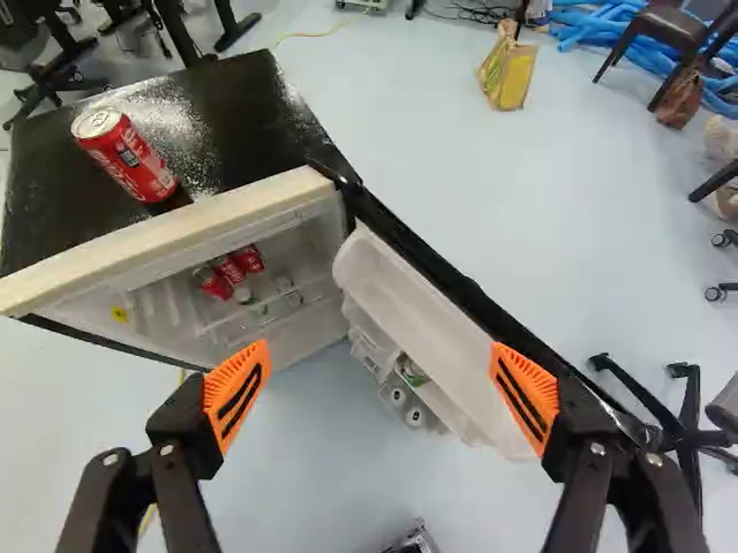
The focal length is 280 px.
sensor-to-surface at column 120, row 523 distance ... 3.5 inches
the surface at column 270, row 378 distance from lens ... 40.1 inches
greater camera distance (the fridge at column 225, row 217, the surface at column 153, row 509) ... the surface at column 153, row 509
